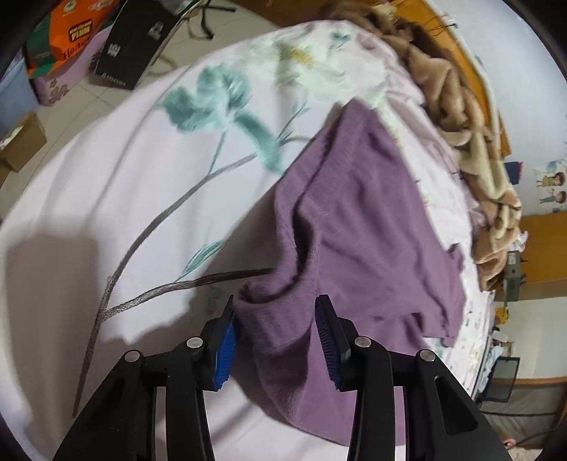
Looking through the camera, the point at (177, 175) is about 0.129 m away.
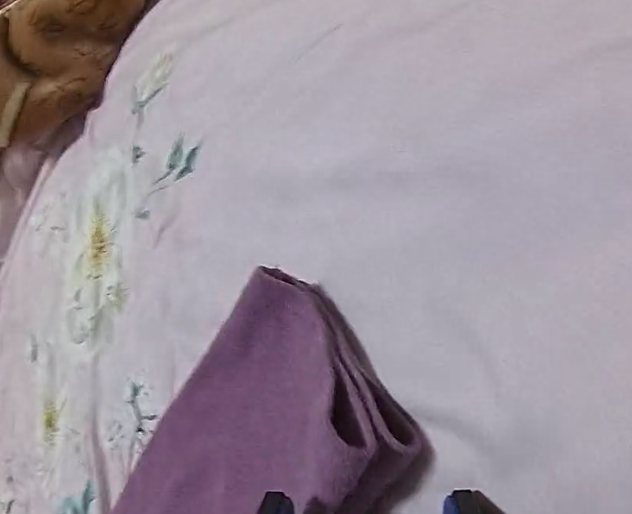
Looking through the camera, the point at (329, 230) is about 0.203 m away.
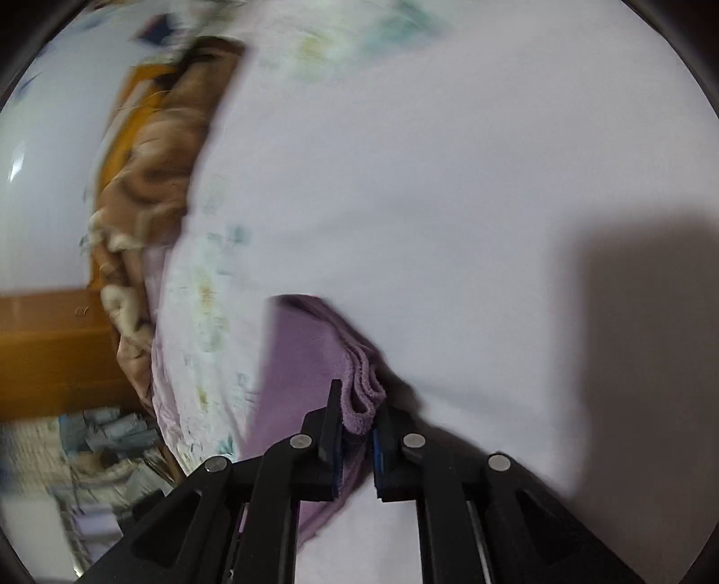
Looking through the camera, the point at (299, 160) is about 0.195 m away.
